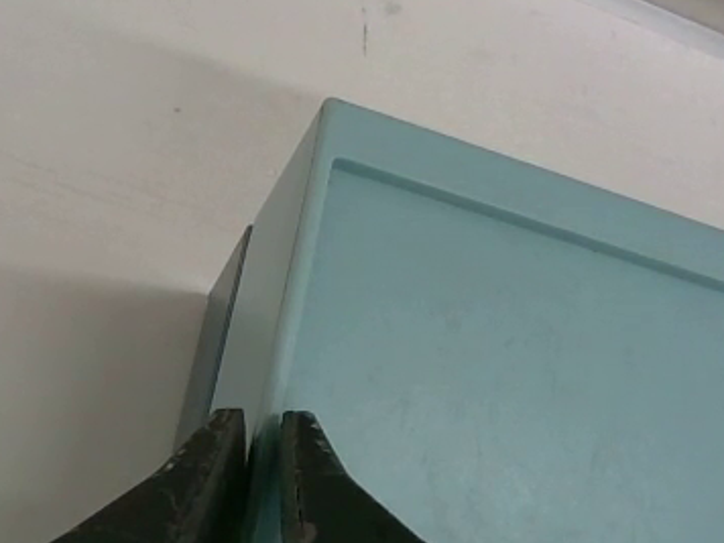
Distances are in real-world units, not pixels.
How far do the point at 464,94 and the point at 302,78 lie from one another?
0.08m

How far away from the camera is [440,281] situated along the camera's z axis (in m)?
0.18

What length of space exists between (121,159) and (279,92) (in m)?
0.08

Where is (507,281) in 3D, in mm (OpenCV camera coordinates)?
(33, 3, 183)

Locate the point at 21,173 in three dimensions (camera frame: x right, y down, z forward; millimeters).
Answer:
(-136, -39, 312)

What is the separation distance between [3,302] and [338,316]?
18.5cm

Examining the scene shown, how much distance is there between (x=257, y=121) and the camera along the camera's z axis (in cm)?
35.3

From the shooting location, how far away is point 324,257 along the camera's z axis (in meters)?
0.17

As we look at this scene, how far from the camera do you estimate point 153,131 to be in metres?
0.34

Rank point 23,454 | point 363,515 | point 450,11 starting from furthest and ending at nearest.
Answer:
point 450,11, point 23,454, point 363,515

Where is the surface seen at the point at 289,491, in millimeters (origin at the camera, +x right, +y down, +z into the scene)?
(-9, 28, 101)

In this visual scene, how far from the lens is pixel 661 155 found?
0.42 meters

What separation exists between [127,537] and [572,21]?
403 millimetres

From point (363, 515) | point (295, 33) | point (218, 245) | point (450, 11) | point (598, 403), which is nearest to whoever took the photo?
point (363, 515)

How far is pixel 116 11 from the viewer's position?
347 mm

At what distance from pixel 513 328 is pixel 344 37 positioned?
0.24 m

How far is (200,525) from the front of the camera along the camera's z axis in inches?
3.44

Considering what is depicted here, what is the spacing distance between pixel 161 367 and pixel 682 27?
1.100 feet

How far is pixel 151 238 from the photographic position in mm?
321

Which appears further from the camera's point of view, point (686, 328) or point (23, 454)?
point (23, 454)

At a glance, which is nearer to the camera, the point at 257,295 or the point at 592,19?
the point at 257,295

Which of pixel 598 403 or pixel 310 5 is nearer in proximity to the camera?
pixel 598 403

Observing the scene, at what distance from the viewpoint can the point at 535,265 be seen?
0.614 feet
